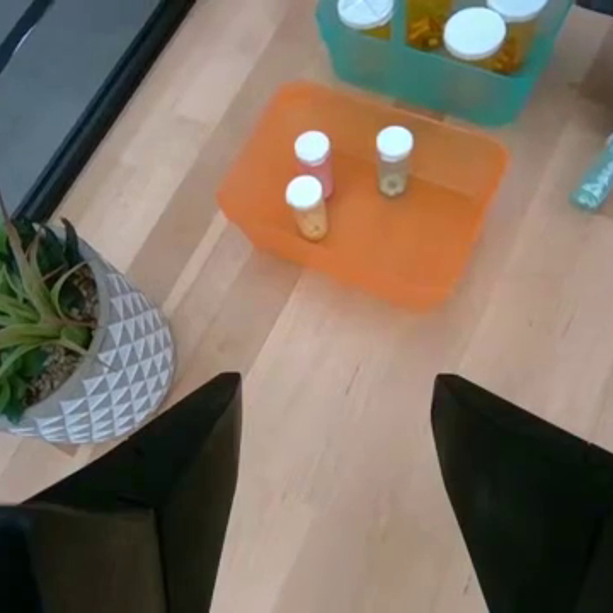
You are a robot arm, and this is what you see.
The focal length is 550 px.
Query: to avoid bumping into the potted plant, should the gripper go left or right?
a) left
b) right
Result: b) right
Query: For the potted plant to end up at the round white cap located at (x=312, y=143), does it shift right or left?
a) right
b) left
Result: a) right
Query: Which way along the image's horizontal axis does the orange bin located at (x=395, y=246) need to go to meet the potted plant? Choose left or right.
a) left
b) right
Result: a) left
Query: To reach where the potted plant sits, must the orange bin located at (x=395, y=246) move closer to the camera or farther from the camera?
a) closer
b) farther
Result: a) closer
